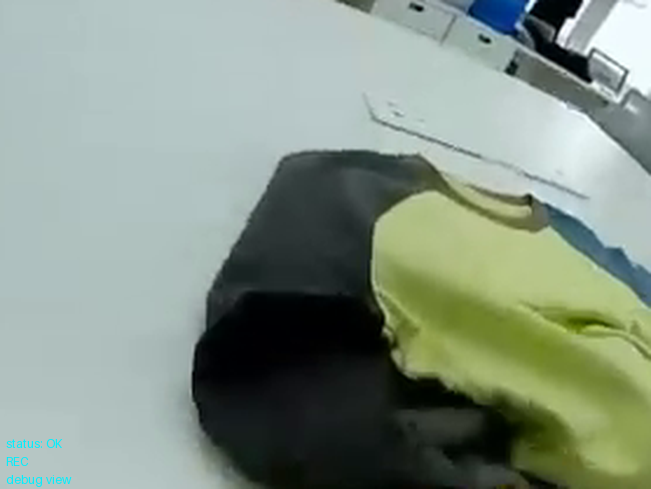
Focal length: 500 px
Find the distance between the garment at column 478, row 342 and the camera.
The camera is separated from the garment at column 478, row 342 by 8.1 in.
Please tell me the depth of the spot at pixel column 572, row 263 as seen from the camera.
The spot at pixel column 572, row 263 has a depth from the camera of 14.2 in.
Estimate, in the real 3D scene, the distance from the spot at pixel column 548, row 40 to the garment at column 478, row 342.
From the spot at pixel column 548, row 40 to the garment at column 478, row 342 it is 112.2 in.
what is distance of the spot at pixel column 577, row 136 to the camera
The camera is separated from the spot at pixel column 577, row 136 by 31.9 in.
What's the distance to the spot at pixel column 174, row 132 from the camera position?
The estimated depth of the spot at pixel column 174, row 132 from the camera is 12.4 in.
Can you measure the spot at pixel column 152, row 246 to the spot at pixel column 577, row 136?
As the crow flies, the spot at pixel column 152, row 246 to the spot at pixel column 577, row 136 is 32.1 in.
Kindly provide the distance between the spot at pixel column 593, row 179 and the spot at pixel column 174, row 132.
Measured in 3D, the distance from the spot at pixel column 593, row 179 to the spot at pixel column 174, row 132 is 22.1 in.
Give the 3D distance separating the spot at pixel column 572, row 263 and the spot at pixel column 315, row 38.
Going straight from the spot at pixel column 572, row 263 to the spot at pixel column 315, row 38 covers 17.8 in.
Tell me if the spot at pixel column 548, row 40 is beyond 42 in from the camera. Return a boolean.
True
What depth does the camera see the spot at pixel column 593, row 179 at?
Looking through the camera, the spot at pixel column 593, row 179 is about 24.2 in away.
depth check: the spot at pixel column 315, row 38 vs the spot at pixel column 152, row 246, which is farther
In this photo, of the spot at pixel column 315, row 38 and the spot at pixel column 152, row 246, the more distant one is the spot at pixel column 315, row 38.
